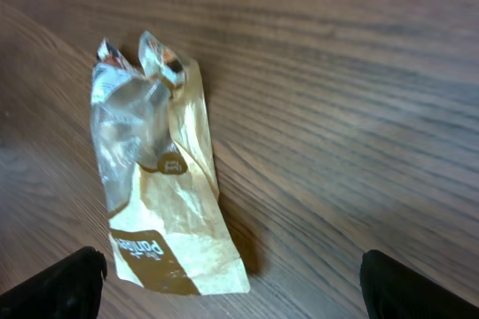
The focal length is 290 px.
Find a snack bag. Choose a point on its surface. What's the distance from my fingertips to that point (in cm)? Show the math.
Where the fingertips would meet: at (237, 264), depth ≈ 9.5 cm
Snack bag: at (176, 253), depth ≈ 20.3 cm
Ahead = object depth − fingertip depth = 20.3 − 9.5 = 10.8 cm
Right of the fingertips ≈ -4.3 cm
Down from the fingertips ≈ 3.3 cm
Total distance = √(ahead² + right² + down²) = √(10.8² + (-4.3)² + 3.3²) = 12.1 cm
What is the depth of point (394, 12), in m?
0.173
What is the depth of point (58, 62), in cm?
32.7
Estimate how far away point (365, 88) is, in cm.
18.0
